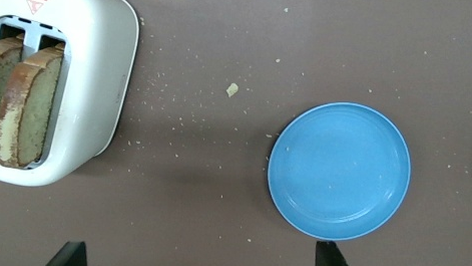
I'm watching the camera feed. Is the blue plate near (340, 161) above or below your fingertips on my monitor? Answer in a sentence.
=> The blue plate near (340, 161) appears above the fingertips in the frame.
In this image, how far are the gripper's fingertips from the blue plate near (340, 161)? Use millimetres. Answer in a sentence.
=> The blue plate near (340, 161) lies roughly 424 mm from the fingertips.
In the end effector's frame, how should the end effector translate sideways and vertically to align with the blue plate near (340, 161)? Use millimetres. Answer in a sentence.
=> The sideways and vertical offset from the gripper's axis to the blue plate near (340, 161) is 171 mm right and 54 mm down.
